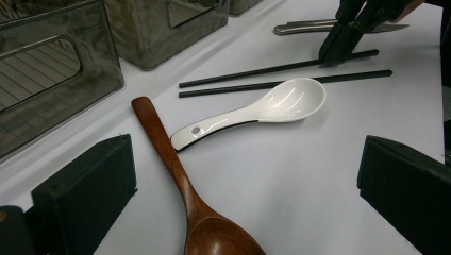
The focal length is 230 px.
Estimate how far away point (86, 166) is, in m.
0.062
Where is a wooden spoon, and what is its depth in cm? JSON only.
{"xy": [216, 236], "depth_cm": 12.3}
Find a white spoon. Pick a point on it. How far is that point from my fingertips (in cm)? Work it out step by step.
Where the fingertips would meet: pixel (245, 142), depth ≈ 11.4 cm
White spoon: pixel (294, 100), depth ≈ 20.1 cm
Forward = object depth − fingertip depth = 20.1 − 11.4 = 8.7 cm
Right of the fingertips ≈ 5.0 cm
Down from the fingertips ≈ -3.1 cm
Straight-line distance = √(forward² + right² + down²) = √(8.7² + 5.0² + (-3.1)²) = 10.5 cm
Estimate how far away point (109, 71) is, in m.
0.190
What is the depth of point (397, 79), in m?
0.259
